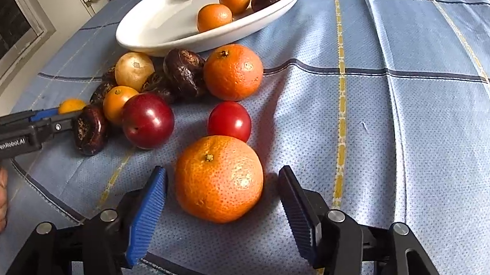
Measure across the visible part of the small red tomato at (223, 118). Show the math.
Real span ≈ 2.7 cm
Edges: (209, 115), (251, 124)
Span in the image = √((251 - 209)² + (124 - 115)²) = 43 px
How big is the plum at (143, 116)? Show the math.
Real span ≈ 4.1 cm
Edges: (127, 100), (167, 140)
Span in the image = √((167 - 127)² + (140 - 100)²) = 57 px
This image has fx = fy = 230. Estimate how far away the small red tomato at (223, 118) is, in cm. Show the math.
Depth = focal length · real span / span in the image = 230 · 2.7 / 43 = 14.4 cm
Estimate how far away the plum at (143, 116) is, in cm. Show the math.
Depth = focal length · real span / span in the image = 230 · 4.1 / 57 = 16.5 cm
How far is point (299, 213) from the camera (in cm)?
8.2
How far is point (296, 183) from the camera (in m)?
0.10
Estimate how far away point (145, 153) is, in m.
0.17
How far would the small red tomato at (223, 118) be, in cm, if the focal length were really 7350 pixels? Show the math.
Depth = focal length · real span / span in the image = 7350 · 2.7 / 43 = 461.5 cm
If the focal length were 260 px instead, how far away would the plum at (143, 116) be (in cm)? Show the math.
Depth = focal length · real span / span in the image = 260 · 4.1 / 57 = 18.7 cm
